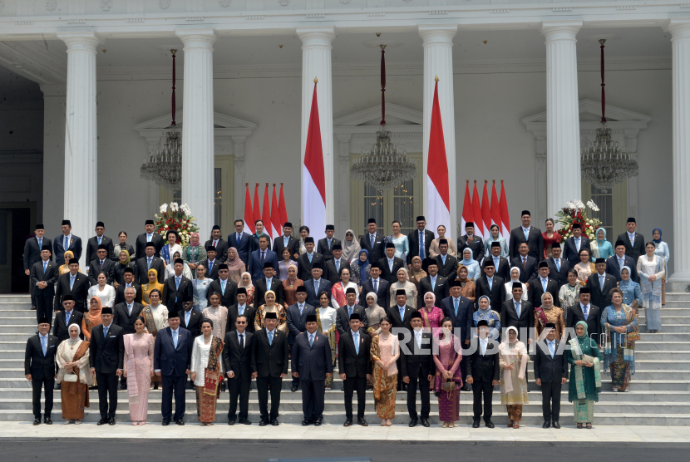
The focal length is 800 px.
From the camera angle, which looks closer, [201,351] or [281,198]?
[201,351]

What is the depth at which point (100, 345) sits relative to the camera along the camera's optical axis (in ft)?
43.2

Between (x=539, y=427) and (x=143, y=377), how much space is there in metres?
6.48

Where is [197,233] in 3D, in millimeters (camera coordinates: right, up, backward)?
(-3099, -44, -16734)

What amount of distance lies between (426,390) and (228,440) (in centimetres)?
332

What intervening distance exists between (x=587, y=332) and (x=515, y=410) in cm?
179

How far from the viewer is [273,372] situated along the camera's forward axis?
12984mm

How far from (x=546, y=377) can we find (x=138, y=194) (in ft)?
51.9

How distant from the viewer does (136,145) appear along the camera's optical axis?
24.8 m

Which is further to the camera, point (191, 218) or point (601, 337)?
point (191, 218)

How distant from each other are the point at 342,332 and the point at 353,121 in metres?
11.5

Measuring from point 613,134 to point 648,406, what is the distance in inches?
474

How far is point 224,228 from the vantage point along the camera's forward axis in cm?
2436

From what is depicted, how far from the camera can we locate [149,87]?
2477 centimetres

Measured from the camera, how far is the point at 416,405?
13.7 m

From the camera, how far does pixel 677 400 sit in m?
13.5

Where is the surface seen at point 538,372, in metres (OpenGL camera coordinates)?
(3.12, -2.28, -12.84)

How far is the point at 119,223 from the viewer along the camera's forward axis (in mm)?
24672

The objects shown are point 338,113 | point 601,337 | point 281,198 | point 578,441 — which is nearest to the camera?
point 578,441

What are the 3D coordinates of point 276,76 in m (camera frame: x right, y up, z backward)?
(-2.10, 4.75, -24.41)

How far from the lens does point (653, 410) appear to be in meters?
13.1

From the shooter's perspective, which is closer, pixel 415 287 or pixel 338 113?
pixel 415 287

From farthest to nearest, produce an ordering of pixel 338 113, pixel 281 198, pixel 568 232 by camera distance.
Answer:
pixel 338 113
pixel 281 198
pixel 568 232
